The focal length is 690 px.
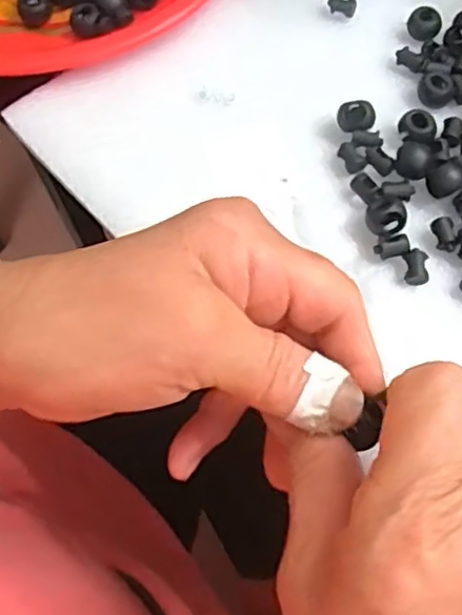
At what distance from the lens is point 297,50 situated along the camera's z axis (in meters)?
0.340

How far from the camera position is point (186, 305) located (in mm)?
196

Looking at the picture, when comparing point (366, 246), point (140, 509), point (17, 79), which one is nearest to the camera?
point (366, 246)

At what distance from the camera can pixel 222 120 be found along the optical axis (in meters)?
0.324

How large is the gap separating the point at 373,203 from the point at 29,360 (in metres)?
0.161

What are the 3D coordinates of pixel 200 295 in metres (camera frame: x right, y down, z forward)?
(-0.008, -0.005, 0.200)

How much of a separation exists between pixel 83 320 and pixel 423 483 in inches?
3.89

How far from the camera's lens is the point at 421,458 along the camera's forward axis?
0.564 feet

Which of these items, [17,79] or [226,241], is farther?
[17,79]

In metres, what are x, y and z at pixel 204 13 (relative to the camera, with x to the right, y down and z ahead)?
(-0.014, -0.155, 0.344)

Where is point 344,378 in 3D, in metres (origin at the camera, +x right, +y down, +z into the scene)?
(0.036, 0.021, 0.219)

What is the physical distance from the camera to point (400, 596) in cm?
16.1

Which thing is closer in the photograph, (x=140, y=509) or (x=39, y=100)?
(x=39, y=100)

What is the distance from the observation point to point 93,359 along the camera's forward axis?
0.194 m

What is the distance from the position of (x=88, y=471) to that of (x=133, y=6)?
0.270 metres

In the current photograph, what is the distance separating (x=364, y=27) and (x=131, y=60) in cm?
12.4

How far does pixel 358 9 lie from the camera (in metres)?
0.346

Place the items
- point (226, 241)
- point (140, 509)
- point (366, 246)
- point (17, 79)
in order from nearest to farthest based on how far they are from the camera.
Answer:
point (226, 241) → point (366, 246) → point (17, 79) → point (140, 509)

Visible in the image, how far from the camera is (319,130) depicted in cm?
32.0

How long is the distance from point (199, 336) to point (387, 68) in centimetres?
20.9

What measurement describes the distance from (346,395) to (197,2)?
0.762 feet

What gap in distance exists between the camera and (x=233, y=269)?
0.204 meters

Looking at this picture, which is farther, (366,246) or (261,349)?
(366,246)
